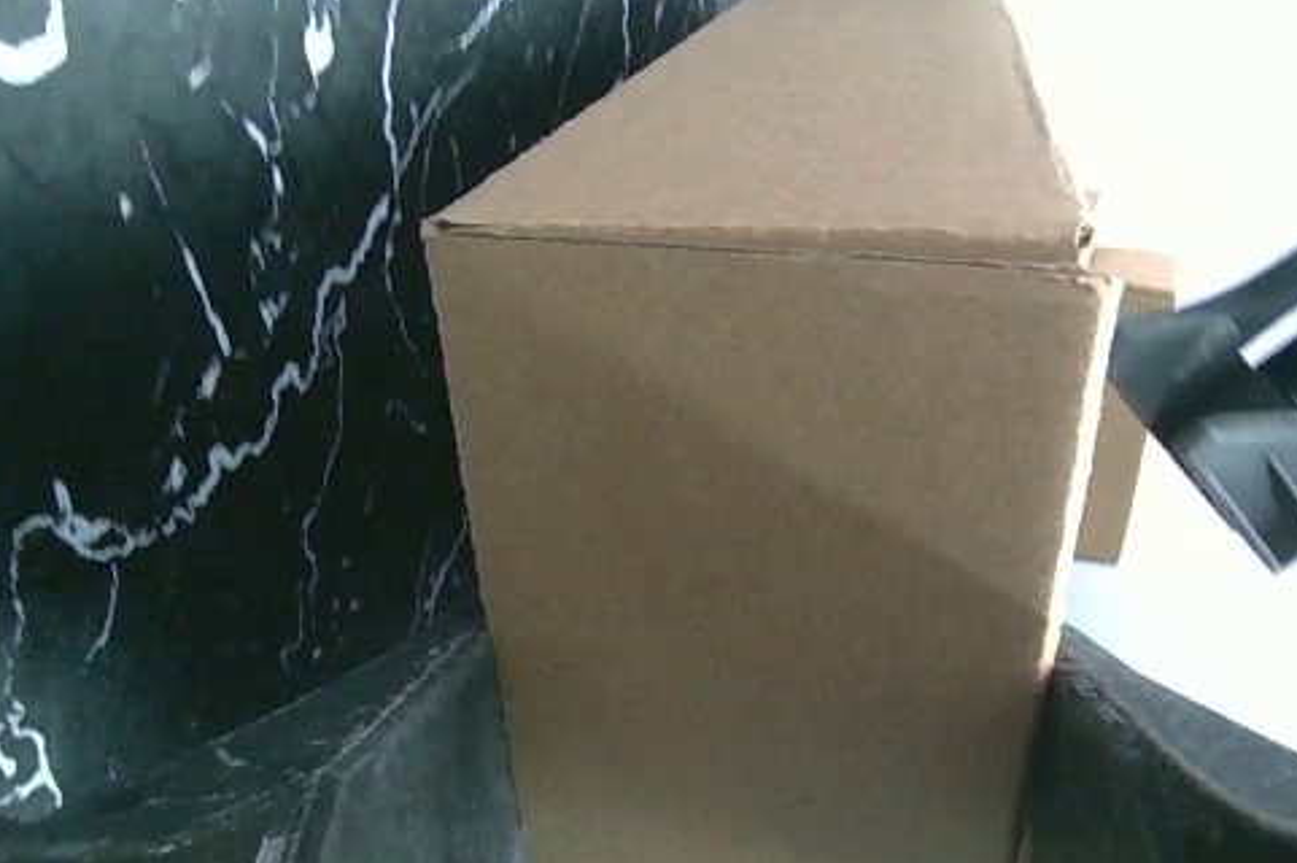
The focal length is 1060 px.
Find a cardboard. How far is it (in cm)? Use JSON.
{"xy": [775, 322], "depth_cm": 9.4}
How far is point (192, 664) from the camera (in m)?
0.163
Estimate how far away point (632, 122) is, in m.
0.125
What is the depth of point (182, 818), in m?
0.068
